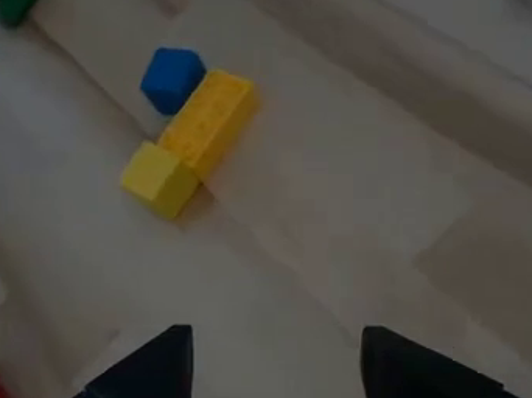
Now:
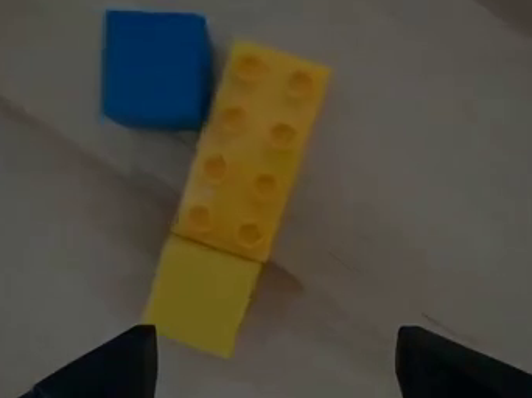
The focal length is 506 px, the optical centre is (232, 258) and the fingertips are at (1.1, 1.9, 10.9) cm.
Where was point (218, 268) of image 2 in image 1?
[162, 153]
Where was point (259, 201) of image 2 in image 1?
[197, 133]
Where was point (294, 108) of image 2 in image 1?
[229, 96]
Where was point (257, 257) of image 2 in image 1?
[186, 160]
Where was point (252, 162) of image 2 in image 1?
[200, 116]
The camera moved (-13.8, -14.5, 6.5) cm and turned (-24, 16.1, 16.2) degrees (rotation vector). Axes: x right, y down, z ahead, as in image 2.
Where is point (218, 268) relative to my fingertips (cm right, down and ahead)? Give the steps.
In image 1: (162, 153)
Lens distortion: small
Corrected for the turn = (162, 153) rotated by (24, -16.1, -16.2) degrees = (-98, -72)
Parallax in y = -72 - 268 = -340 px
Pixels from centre = -72 - 258 = -330 px
Depth = (focal length · move down - pixels from centre · move ahead) / parallax = (506 · (-14.5) - (-330) · 6.5) / (-340) = (-7337 - (-2145)) / (-340) = -5192 / (-340) = 15.3 cm
Right of the camera = (x - centre x) · depth / focal length = (218 - 232) · 15.3 / 506 = -0.4 cm
Down from the camera = (y - centre y) · depth / focal length = (268 - 258) · 15.3 / 506 = 0.3 cm
From the fingertips = (right, down, depth) - fingertips = (-0.4, 0.3, 15.3) - (1.1, 1.9, 10.9) = (-1.5, -1.6, 4.4) cm
Between the fingers? no
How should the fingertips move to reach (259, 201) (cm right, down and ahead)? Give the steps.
In image 1: (197, 133)
Lens distortion: small
Corrected for the turn = (197, 133) rotated by (24, -16.1, -16.2) degrees = (-62, -112)
Parallax in x = -62 - 259 = -321 px
Pixels from centre = -62 - 232 = -294 px
Depth = (focal length · move right - pixels from centre · move ahead) / parallax = (506 · (-13.8) - (-294) · 6.5) / (-321) = (-6982.8 - (-1911)) / (-321) = -5071.8 / (-321) = 15.8 cm
Right of the camera = (x - centre x) · depth / focal length = (259 - 232) · 15.8 / 506 = 0.8 cm
Down from the camera = (y - centre y) · depth / focal length = (201 - 258) · 15.8 / 506 = -1.8 cm
From the fingertips = (right, down, depth) - fingertips = (0.8, -1.8, 15.8) - (1.1, 1.9, 10.9) = (-0.3, -3.7, 4.9) cm
Between the fingers? no
